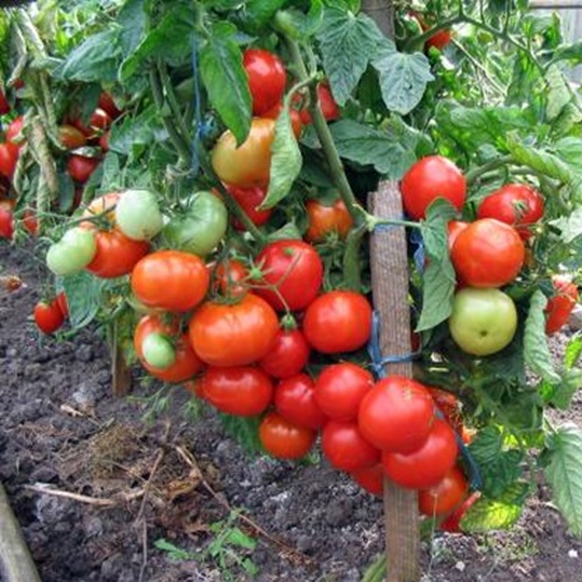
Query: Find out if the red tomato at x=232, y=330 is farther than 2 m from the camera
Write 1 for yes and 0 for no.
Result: 0
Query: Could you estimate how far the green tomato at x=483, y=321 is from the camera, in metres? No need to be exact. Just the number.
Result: 1.2
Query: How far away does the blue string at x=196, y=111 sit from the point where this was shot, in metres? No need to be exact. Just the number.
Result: 1.2
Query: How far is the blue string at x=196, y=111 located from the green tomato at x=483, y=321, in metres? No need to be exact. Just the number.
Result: 0.4
